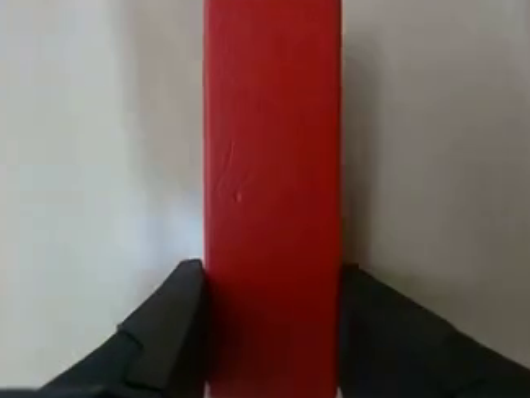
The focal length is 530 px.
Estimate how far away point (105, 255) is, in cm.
12.6
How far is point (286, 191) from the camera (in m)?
0.095
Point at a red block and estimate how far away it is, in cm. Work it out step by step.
Location: (271, 25)
Opposite edges: (204, 194), (338, 194)
Apparent size = 338 - 204 = 134 px
Physical size ≈ 2.4 cm
Depth = focal length * physical size / apparent size = 530 * 2.4 / 134 = 9.5 cm
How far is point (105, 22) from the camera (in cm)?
12.9
